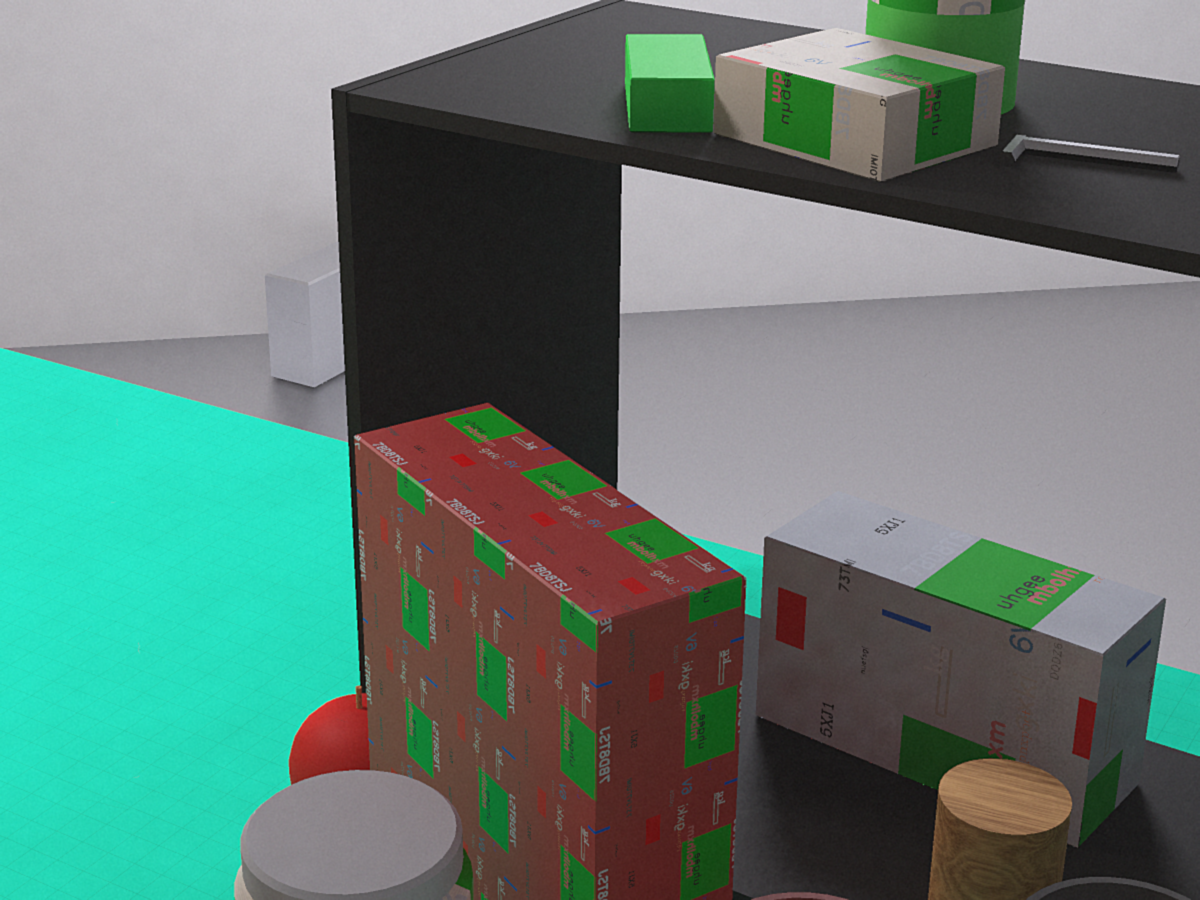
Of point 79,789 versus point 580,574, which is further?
point 79,789

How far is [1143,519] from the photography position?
3.135 meters

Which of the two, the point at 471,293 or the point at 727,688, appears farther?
the point at 471,293

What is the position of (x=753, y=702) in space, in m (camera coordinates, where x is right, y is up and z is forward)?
(0.074, -0.121, 0.958)

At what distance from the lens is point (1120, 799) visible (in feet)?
2.896

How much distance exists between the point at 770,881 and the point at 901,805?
83 mm

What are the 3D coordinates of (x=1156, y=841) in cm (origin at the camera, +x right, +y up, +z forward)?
(24.0, -16.9, 86.0)

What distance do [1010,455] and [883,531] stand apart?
2.498 m

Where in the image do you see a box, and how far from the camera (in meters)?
(858, 102), 0.683 meters

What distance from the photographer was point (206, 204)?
369.3cm

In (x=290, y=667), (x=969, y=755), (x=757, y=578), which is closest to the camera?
(x=969, y=755)

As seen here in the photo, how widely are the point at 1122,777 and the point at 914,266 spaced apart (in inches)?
125.70

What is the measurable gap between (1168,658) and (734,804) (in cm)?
219.9

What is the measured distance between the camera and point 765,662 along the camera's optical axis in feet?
3.057

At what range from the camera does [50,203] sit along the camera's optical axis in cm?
364.1

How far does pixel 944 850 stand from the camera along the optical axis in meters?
0.788

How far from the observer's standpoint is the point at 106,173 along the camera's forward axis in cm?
363.6

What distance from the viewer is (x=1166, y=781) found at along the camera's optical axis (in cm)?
90.1
